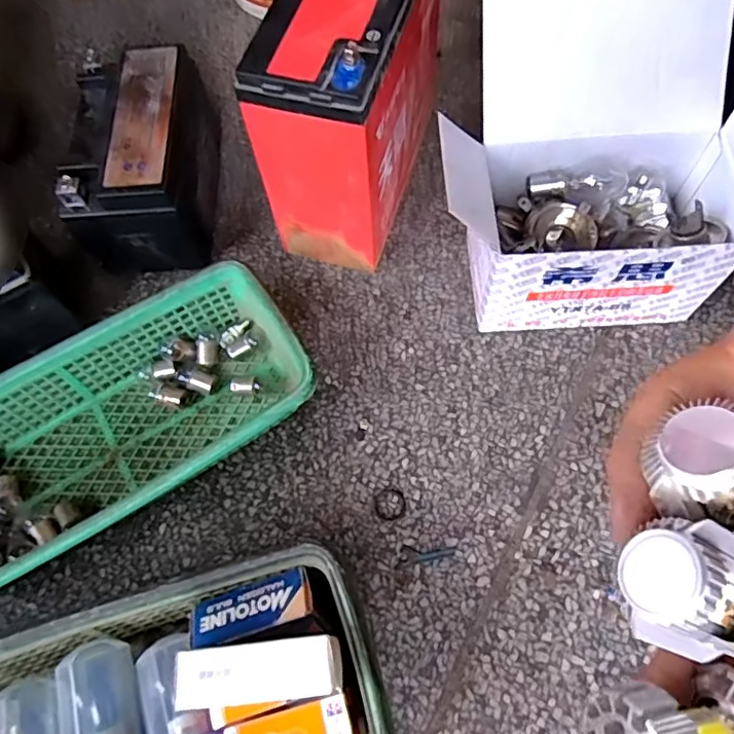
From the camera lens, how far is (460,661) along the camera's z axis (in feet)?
1.166

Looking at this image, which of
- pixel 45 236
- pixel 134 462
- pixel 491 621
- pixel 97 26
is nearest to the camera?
pixel 491 621

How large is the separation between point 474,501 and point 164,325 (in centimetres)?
24.9

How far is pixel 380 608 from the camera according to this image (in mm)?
369

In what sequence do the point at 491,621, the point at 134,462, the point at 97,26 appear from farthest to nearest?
the point at 97,26 → the point at 134,462 → the point at 491,621

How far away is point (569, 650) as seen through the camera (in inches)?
13.94

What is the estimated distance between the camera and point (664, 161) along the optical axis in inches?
16.11

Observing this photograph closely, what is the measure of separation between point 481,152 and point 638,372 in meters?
0.194

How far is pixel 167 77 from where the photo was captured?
0.429 meters

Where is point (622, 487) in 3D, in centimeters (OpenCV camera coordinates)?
(7.1, 3.4, 16.4)

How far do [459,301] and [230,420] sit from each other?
19.5cm

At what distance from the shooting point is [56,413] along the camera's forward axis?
1.391ft

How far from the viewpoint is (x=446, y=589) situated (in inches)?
14.66

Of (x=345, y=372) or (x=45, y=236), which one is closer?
(x=345, y=372)

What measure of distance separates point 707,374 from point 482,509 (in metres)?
0.236

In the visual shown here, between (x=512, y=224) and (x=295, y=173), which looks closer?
(x=295, y=173)

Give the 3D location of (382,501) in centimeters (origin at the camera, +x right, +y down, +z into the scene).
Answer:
(1.1, 9.1, 39.7)

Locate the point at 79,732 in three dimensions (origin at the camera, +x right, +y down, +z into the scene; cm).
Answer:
(-15.3, 19.5, 31.2)

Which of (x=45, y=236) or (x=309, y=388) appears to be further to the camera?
(x=45, y=236)

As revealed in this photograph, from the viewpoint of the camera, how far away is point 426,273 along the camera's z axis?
46.7 cm

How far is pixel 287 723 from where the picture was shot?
29.0 cm

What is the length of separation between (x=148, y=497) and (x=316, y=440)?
0.118 meters

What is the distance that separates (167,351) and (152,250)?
83mm
